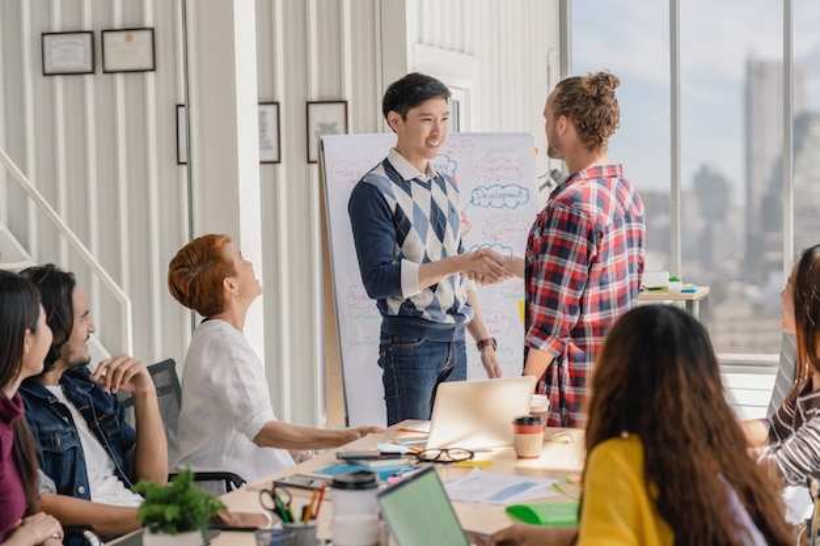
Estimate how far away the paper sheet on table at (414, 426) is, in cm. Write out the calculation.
Opposite edges: (399, 426), (430, 428)
True size ~ 8.7 cm
Size in the image = sqrt((430 - 399)**2 + (428 - 426)**2) = 31 px
Focal length ~ 1090 px
Distance = focal length * true size / size in the image = 1090 * 8.7 / 31 = 305.9 cm
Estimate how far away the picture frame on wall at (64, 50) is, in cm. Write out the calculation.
Opposite edges: (42, 53), (94, 53)
True size ~ 27.3 cm
Size in the image = 94 - 42 = 52 px
Distance = focal length * true size / size in the image = 1090 * 27.3 / 52 = 572.2 cm
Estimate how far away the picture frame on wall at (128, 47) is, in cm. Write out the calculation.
Opposite edges: (101, 50), (155, 50)
True size ~ 27.9 cm
Size in the image = 155 - 101 = 54 px
Distance = focal length * true size / size in the image = 1090 * 27.9 / 54 = 563.2 cm
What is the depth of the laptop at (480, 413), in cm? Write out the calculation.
Opposite edges: (431, 417), (530, 409)
True size ~ 25.1 cm
Size in the image = sqrt((530 - 431)**2 + (417 - 409)**2) = 99 px
Distance = focal length * true size / size in the image = 1090 * 25.1 / 99 = 276.4 cm
